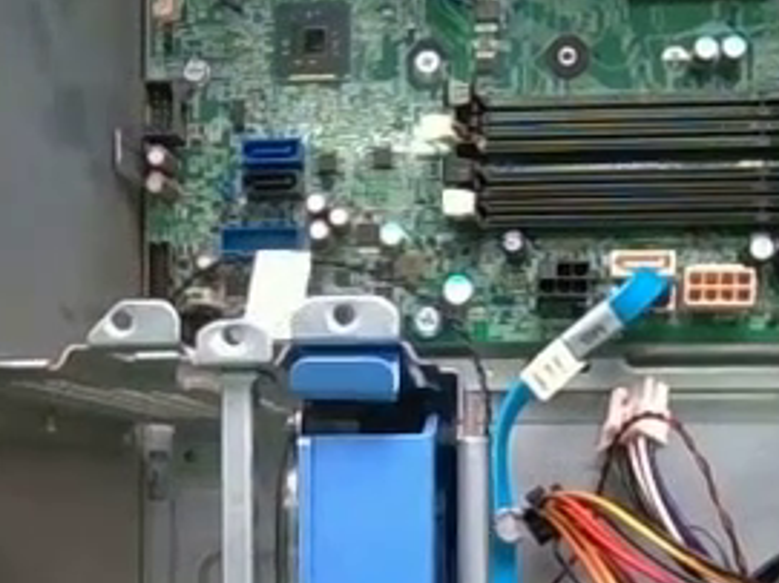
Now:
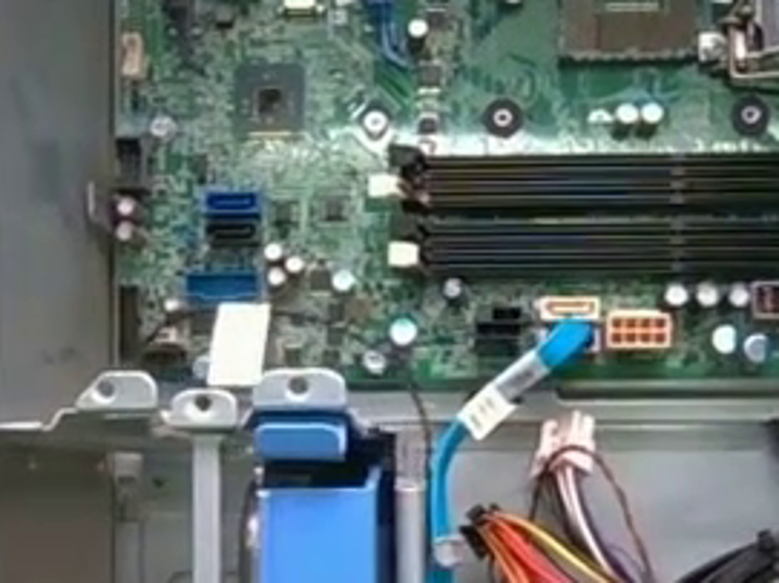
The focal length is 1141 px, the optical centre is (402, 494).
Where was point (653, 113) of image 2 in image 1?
[735, 47]
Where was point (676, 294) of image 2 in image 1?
[762, 246]
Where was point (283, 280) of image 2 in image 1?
[326, 233]
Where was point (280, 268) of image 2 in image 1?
[323, 221]
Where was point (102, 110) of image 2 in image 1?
[131, 51]
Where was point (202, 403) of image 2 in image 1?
[232, 336]
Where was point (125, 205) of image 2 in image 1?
[155, 154]
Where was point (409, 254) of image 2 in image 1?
[465, 202]
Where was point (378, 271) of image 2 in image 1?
[430, 224]
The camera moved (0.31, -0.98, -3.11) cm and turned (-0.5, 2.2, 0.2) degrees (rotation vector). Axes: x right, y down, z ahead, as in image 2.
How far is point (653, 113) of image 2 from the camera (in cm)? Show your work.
Same point in image 1: (735, 47)
Lens distortion: small
Without the rotation = (735, 47) rotated by (0.5, -2.2, -0.2) degrees = (687, 39)
Parallax in y = 39 - 113 = -74 px
Pixels from centre = 39 - 494 = -455 px
Depth = (focal length × move down - pixels from centre × move ahead) / parallax = (1141 × (-0.98) - (-455) × (-3.11)) / (-74) = (-1118.18 - 1415.05) / (-74) = -2533.23 / (-74) = 34.2 cm
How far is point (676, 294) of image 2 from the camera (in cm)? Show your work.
Same point in image 1: (762, 246)
Lens distortion: small
Without the rotation = (762, 246) rotated by (0.5, -2.2, -0.2) degrees = (714, 237)
Parallax in y = 237 - 294 = -57 px
Pixels from centre = 237 - 494 = -257 px
Depth = (focal length × move down - pixels from centre × move ahead) / parallax = (1141 × (-0.98) - (-257) × (-3.11)) / (-57) = (-1118.18 - 799.27) / (-57) = -1917.45 / (-57) = 33.6 cm
